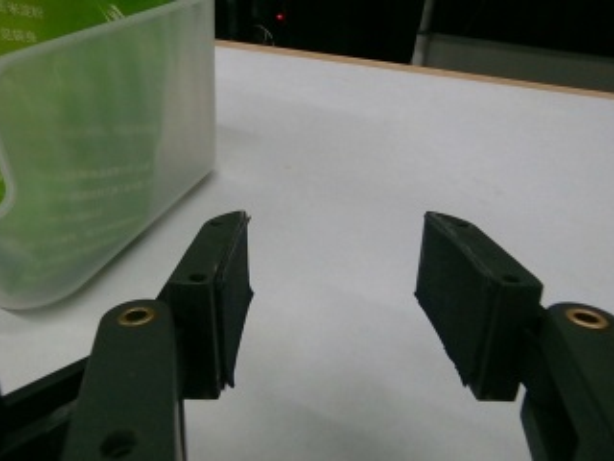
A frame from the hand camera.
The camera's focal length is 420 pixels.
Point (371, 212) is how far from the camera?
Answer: 8.3 in
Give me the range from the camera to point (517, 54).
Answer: 54.6 in
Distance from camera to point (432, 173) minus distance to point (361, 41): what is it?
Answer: -53.8 in
